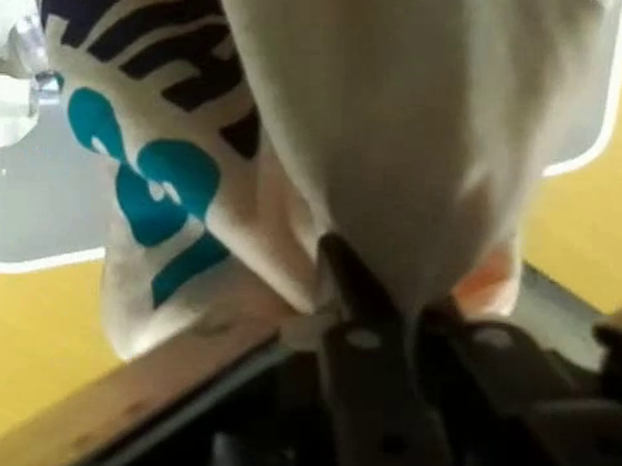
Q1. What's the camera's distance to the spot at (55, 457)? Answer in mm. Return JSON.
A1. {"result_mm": 100}

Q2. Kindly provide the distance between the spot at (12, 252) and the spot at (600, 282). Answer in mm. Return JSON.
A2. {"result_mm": 564}

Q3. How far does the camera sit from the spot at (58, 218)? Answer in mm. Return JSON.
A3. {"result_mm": 575}

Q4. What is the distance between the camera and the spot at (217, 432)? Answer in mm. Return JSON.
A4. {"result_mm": 116}

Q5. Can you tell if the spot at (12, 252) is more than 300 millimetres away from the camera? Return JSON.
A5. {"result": true}

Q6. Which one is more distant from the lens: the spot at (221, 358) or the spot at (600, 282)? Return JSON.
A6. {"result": "spot at (600, 282)"}

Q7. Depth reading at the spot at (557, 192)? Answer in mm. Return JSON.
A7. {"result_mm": 821}

